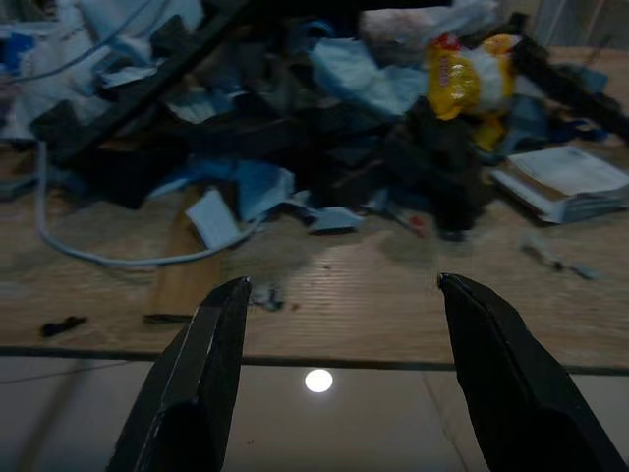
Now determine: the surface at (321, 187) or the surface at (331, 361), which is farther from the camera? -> the surface at (321, 187)
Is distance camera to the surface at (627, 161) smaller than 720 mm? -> yes
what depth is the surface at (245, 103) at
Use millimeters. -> 281 mm
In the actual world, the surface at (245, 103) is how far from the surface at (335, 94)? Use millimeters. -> 80 mm
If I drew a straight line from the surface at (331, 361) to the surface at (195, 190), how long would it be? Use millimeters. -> 184 mm
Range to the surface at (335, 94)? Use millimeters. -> 322 mm
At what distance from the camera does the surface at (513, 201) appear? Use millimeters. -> 318 mm
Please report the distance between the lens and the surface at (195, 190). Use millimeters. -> 322 mm
